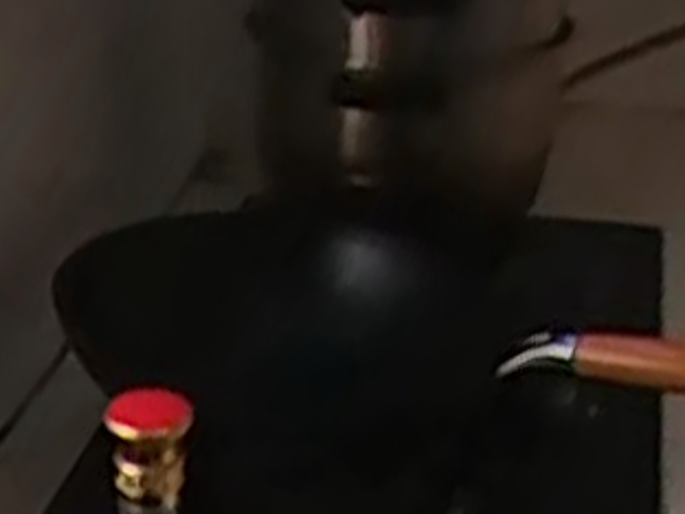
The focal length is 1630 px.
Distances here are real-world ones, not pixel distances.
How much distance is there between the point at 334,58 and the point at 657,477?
39.4cm

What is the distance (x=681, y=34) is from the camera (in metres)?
1.479

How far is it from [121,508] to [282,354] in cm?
33.8

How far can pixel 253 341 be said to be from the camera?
1130 mm

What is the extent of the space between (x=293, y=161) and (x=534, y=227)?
9.34 inches

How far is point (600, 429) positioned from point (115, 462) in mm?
422

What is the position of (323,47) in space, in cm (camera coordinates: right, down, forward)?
(-1.5, -15.9, 124.9)

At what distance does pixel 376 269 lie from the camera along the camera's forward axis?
111.9 cm

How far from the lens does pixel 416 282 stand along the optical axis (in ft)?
3.654

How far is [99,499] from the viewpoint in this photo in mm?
811

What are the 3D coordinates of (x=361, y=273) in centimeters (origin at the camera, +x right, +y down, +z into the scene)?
(1.2, 1.1, 112.3)

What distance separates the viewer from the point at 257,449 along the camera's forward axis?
1.115 metres

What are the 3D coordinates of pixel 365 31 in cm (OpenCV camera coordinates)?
(1.8, -18.1, 132.8)

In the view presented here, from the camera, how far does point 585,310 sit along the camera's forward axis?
148.9cm

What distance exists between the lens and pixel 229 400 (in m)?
1.116

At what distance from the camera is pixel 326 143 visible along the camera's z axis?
1.294 meters
